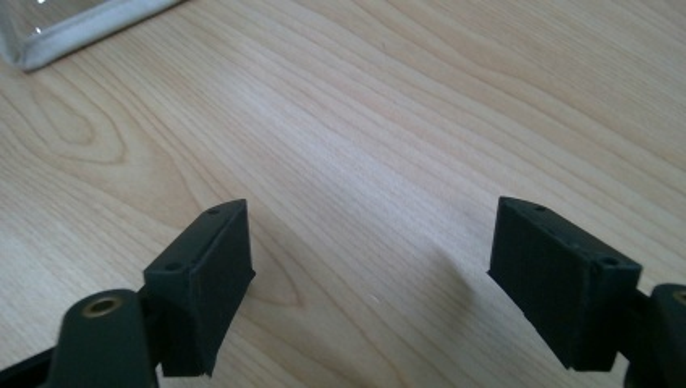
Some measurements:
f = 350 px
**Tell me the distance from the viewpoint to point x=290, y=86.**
13.7 cm

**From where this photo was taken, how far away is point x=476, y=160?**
13.1 cm

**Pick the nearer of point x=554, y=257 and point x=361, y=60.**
Point x=554, y=257

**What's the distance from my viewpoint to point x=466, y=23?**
16.1 cm

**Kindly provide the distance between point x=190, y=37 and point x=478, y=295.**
14.5 cm

